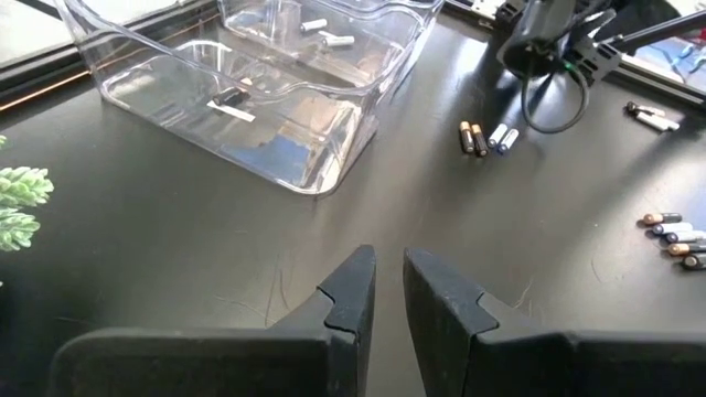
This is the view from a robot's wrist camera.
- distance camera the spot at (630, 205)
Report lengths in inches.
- Roughly 15.3 inches.
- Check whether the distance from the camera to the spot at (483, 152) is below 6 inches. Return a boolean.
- false
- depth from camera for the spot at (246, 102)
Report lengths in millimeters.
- That's 260 millimeters.
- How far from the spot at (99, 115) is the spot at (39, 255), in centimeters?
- 13.9 centimeters or so.
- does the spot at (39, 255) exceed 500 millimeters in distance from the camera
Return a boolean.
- false
